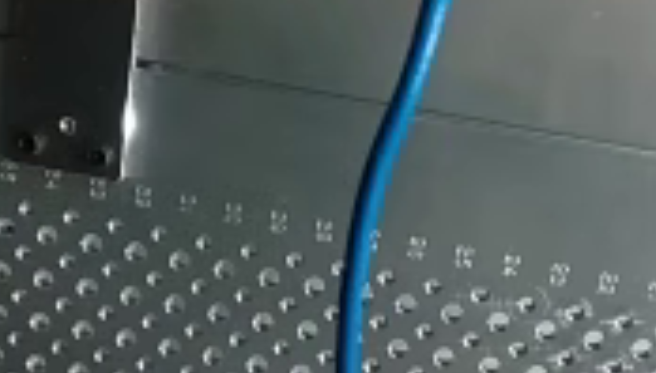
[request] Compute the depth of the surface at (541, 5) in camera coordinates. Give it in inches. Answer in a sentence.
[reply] The surface at (541, 5) sits 17.7 inches from the camera.
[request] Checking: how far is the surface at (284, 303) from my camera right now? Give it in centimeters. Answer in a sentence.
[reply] The range from the camera to the surface at (284, 303) is 48.8 centimeters.
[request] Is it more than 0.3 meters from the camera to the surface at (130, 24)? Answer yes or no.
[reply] yes
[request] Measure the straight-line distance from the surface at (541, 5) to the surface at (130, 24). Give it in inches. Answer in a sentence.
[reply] Going straight from the surface at (541, 5) to the surface at (130, 24) covers 6.5 inches.
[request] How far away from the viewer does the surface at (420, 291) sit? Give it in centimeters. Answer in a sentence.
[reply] The surface at (420, 291) is at a depth of 47.6 centimeters.
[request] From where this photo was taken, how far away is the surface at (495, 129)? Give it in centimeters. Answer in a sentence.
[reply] The surface at (495, 129) sits 46.1 centimeters from the camera.
